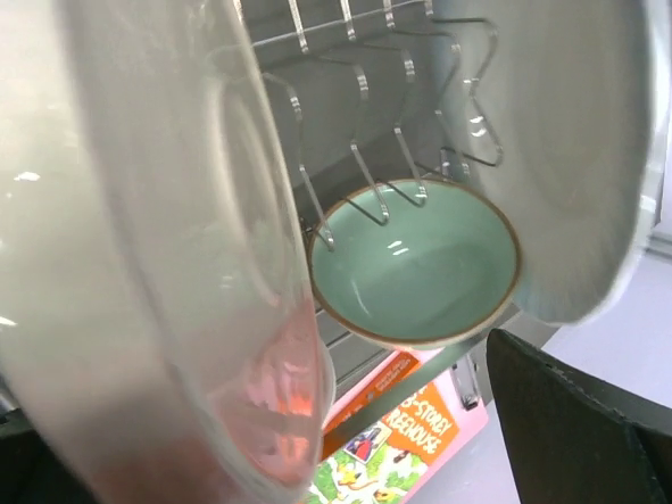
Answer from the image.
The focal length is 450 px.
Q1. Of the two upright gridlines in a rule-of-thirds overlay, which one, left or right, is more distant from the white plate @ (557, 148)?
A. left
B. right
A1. A.

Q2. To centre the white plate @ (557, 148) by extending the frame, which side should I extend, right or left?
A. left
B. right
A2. B.

